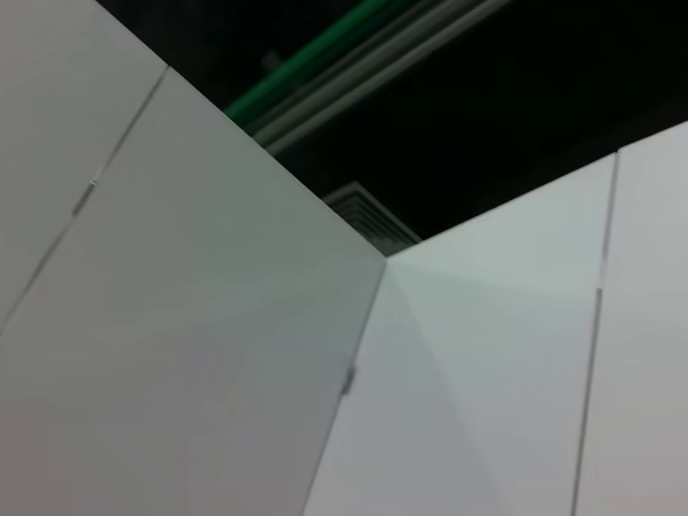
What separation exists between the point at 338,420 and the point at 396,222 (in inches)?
76.74

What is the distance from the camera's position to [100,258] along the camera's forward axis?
0.827m

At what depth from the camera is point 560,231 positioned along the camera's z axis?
88.2cm

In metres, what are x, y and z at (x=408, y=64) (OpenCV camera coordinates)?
(0.180, -0.540, 2.244)

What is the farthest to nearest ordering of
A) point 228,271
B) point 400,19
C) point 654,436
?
point 400,19, point 228,271, point 654,436

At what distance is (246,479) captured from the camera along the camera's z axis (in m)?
0.874

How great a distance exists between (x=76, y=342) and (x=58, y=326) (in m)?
0.024

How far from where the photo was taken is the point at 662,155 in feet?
2.750

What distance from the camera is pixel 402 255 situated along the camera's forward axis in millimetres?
1100

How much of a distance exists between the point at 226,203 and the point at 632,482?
539 mm

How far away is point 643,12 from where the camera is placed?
217.0 cm

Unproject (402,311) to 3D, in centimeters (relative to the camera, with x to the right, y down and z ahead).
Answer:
(7.3, 6.7, 101.3)

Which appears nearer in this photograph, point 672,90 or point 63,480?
point 63,480

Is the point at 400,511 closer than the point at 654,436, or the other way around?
the point at 654,436

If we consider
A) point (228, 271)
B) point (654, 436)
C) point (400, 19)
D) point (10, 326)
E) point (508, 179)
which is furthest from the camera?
point (508, 179)

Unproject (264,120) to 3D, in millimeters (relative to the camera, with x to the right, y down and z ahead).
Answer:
(-253, -439, 2574)

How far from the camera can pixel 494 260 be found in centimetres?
93.7

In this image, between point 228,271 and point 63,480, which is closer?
point 63,480

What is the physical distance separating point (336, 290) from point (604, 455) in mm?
449

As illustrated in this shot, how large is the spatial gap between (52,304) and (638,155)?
62.0 centimetres

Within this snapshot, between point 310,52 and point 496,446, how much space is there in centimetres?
182.9

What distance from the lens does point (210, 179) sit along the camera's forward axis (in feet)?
3.086

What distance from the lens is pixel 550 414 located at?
726mm
